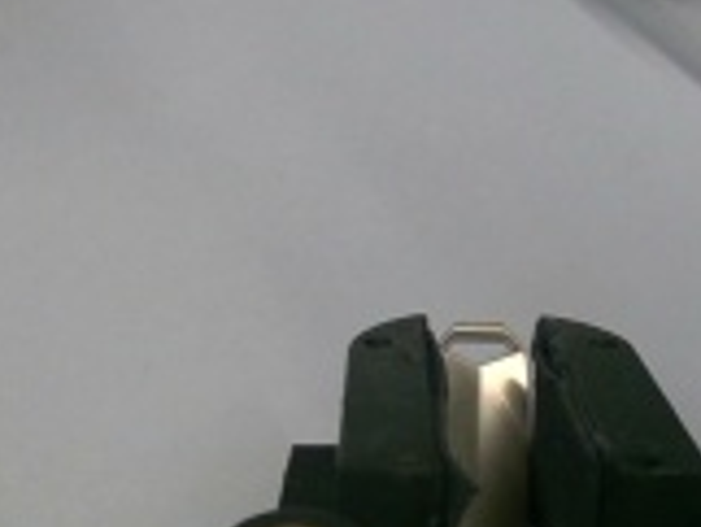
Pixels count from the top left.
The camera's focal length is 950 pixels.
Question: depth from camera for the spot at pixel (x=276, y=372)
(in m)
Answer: 0.145 metres

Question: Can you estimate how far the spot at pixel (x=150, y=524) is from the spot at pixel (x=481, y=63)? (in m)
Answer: 0.101 metres

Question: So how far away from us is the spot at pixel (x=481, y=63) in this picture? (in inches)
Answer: 7.0 inches

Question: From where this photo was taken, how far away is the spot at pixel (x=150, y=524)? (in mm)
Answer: 133 millimetres

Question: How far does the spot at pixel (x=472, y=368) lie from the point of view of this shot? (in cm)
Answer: 9.4 centimetres

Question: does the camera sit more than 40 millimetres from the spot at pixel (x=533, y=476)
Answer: Yep

